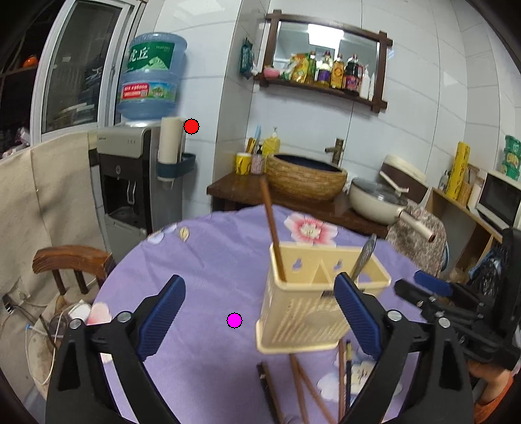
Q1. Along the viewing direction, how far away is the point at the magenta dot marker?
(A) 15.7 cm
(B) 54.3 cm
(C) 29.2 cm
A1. C

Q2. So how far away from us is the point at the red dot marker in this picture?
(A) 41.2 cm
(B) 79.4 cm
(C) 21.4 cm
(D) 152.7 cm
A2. B

